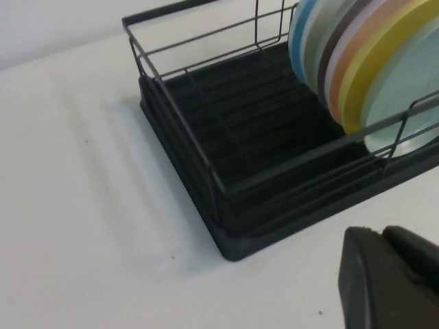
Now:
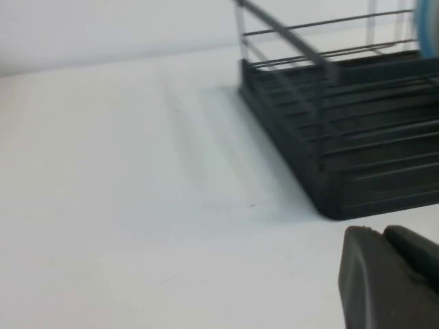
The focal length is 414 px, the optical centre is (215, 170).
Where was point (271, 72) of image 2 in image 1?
[170, 85]
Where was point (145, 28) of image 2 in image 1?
[29, 31]
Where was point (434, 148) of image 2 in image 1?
[309, 177]
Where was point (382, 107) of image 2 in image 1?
[269, 125]
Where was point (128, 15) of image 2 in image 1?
[8, 21]
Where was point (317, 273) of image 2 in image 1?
[227, 319]
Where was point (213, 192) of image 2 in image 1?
[137, 243]
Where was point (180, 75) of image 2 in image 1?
[78, 81]
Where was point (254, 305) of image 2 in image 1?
out of view
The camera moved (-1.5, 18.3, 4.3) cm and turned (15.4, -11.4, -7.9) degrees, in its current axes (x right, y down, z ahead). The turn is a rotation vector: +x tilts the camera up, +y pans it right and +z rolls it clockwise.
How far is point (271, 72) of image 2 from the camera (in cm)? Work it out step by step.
In image 1: (170, 85)
Lens distortion: small
Corrected for the turn = (170, 85) rotated by (-15.4, 11.4, 7.9) degrees = (257, 198)
Shift in y = 198 - 72 = 126 px
Pixels from centre = 198 - 170 = 28 px
Depth = (focal length * move down - pixels from centre * move ahead) / shift = (414 * 18.3 - 28 * 4.3) / 126 = (7576.2 - 120.4) / 126 = 7455.8 / 126 = 59.2 cm
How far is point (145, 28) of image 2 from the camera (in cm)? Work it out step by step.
In image 1: (29, 31)
Lens distortion: small
Corrected for the turn = (29, 31) rotated by (-15.4, 11.4, 7.9) degrees = (139, 136)
Shift in y = 136 - 28 = 108 px
Pixels from centre = 136 - 170 = -34 px
Depth = (focal length * move down - pixels from centre * move ahead) / shift = (414 * 18.3 - (-34) * 4.3) / 108 = (7576.2 - (-146.2)) / 108 = 7722.4 / 108 = 71.5 cm
